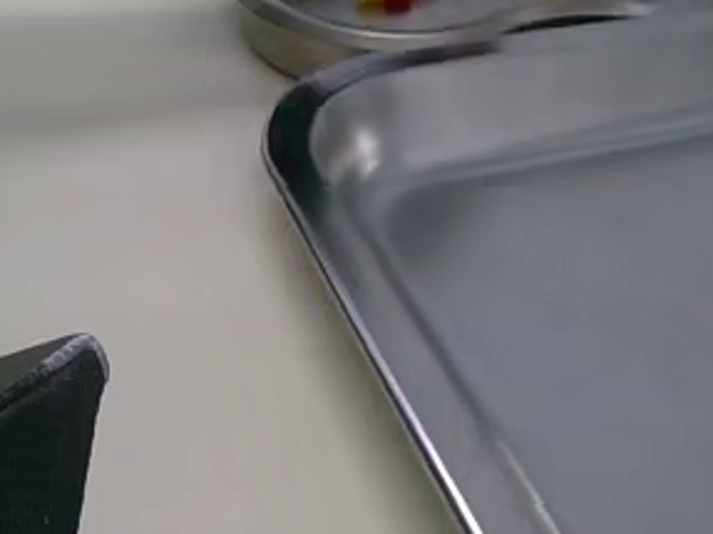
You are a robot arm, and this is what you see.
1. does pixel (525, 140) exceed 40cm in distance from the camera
No
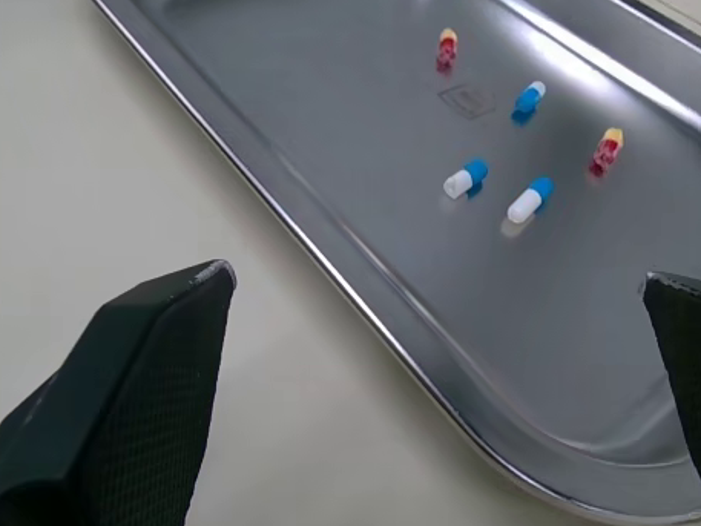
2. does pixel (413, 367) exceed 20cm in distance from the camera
No
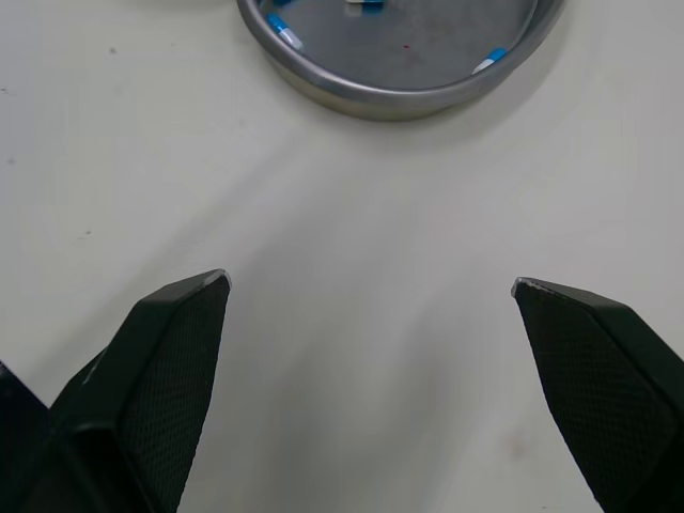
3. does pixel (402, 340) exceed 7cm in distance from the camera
Yes
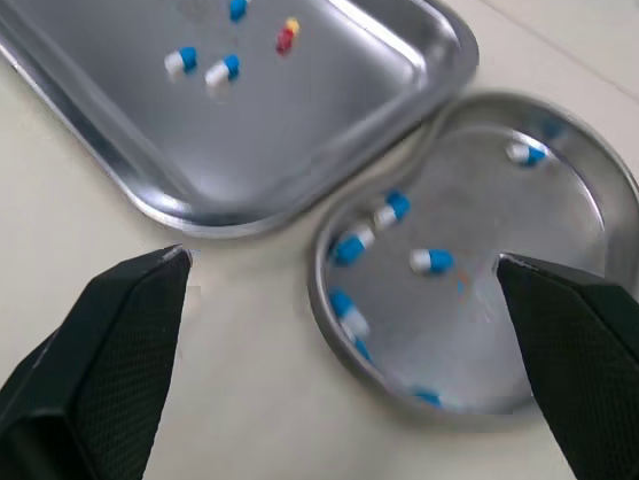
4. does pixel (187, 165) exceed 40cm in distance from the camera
No
